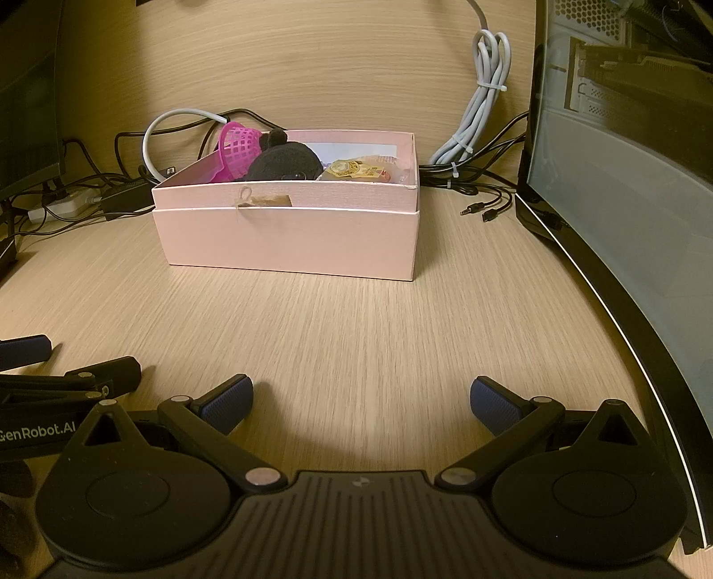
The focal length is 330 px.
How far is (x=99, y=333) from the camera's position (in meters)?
0.19

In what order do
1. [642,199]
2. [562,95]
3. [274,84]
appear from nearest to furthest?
[642,199]
[562,95]
[274,84]

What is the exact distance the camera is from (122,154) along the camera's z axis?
0.38 metres

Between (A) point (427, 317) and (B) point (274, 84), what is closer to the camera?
(A) point (427, 317)

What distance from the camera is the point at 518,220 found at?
0.32 meters

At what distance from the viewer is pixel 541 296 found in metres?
0.22

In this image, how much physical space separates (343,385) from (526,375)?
102 millimetres

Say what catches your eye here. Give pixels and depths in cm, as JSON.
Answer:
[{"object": "computer case", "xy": [624, 178], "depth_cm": 15.3}]

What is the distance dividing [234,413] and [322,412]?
2.03 inches

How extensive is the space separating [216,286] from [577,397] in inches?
9.75

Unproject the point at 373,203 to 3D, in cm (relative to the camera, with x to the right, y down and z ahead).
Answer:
(0.6, -6.3, 20.2)

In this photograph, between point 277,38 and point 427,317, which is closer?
point 427,317

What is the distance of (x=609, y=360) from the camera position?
0.17 meters

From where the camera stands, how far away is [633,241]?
0.15m

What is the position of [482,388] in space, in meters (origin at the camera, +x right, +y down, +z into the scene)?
(0.045, 0.032, 0.118)

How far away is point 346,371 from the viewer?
173mm

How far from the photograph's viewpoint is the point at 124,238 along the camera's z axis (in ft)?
0.98

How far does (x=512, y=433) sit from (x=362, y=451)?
0.08 meters
